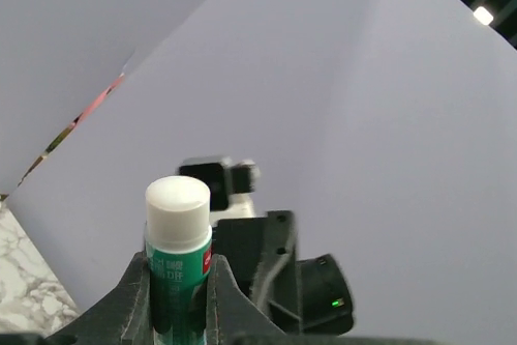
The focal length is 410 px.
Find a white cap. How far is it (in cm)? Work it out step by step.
Position in the image: (177, 199)
Edges: (177, 176), (177, 251)
Apparent size = 251 - 176 = 75 px
Actual size ~ 2.1 cm
Distance = focal length * actual size / apparent size = 410 * 2.1 / 75 = 11.5 cm
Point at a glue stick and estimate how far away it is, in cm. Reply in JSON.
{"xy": [177, 232], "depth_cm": 10.9}
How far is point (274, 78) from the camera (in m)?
0.798
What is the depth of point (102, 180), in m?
0.897
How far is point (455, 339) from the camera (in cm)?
70.0
